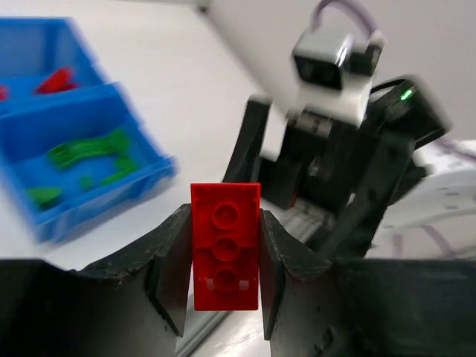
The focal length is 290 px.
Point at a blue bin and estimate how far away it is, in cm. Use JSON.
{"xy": [35, 126], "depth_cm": 39.3}
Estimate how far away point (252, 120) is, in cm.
25.2
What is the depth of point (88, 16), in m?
0.67
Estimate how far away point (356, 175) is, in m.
0.23
